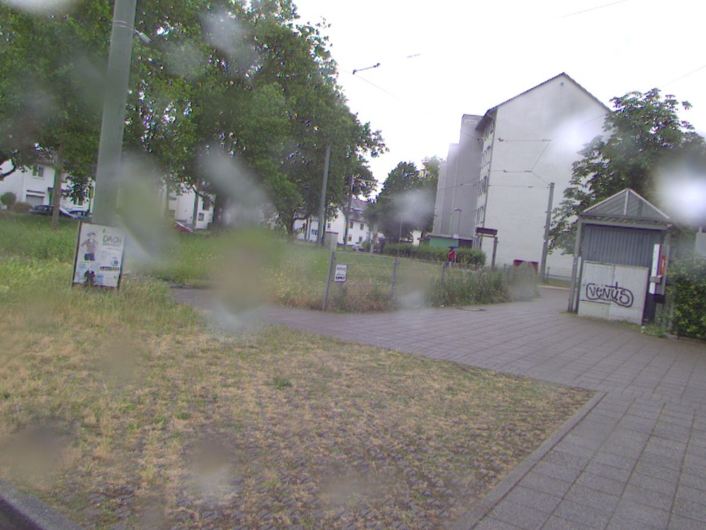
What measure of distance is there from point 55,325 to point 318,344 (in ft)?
10.4

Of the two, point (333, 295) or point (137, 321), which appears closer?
point (137, 321)

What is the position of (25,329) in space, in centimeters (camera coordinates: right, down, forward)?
(-364, 68, 705)

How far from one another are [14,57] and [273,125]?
14.2 m

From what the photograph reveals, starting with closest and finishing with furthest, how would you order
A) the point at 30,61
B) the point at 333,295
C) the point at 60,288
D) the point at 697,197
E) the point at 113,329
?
the point at 113,329 → the point at 60,288 → the point at 333,295 → the point at 30,61 → the point at 697,197

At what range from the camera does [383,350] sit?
27.5ft

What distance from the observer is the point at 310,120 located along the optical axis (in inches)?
1703

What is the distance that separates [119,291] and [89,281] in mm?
436

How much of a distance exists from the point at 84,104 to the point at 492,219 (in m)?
38.5

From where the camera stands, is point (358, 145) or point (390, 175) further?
point (390, 175)

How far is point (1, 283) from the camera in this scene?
27.5 ft

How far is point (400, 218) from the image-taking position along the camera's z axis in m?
75.8

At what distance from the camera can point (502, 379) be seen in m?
7.29

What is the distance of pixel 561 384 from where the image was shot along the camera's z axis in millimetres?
7240

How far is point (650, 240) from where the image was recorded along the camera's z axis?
15.3 m

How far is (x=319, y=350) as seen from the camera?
7809mm

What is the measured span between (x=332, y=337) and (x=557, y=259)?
48.9 m

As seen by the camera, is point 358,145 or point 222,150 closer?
point 222,150

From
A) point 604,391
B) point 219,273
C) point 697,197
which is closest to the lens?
point 604,391

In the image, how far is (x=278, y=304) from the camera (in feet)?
40.4

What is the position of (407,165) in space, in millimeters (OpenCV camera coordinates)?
(6700, -11734, 75952)

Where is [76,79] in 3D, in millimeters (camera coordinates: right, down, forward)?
(-9350, -6028, 21306)

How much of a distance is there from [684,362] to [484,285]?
344 inches
